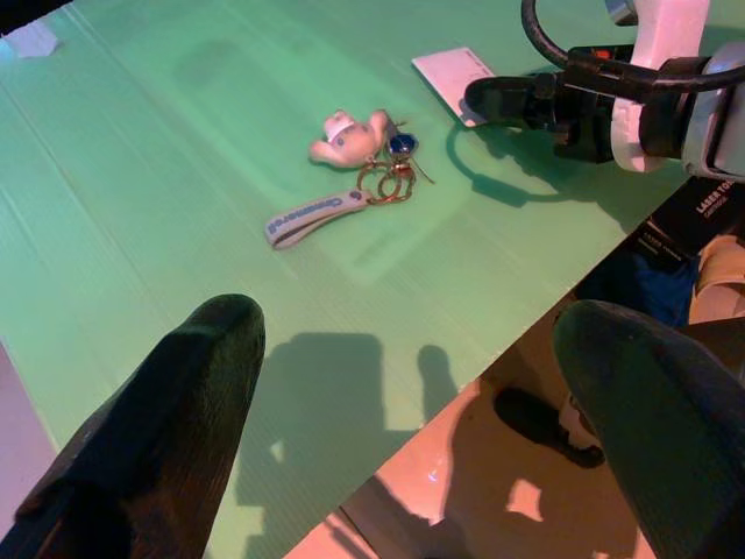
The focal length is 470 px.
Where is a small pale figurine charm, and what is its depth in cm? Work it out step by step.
Pixel: (353, 144)
Edge pixels: (348, 168), (350, 115)
Apparent span = √((350 - 348)² + (168 - 115)²) = 53 px
True span ≈ 3.4 cm
Depth = focal length × true span / apparent span = 470 × 3.4 / 53 = 30.2 cm
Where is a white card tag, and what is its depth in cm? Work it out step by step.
Pixel: (288, 227)
Edge pixels: (268, 238), (363, 191)
Apparent span = √((363 - 268)² + (238 - 191)²) = 106 px
True span ≈ 6.6 cm
Depth = focal length × true span / apparent span = 470 × 6.6 / 106 = 29.3 cm
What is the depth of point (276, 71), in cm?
36.1
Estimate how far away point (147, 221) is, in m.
0.300
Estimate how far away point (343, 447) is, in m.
0.237
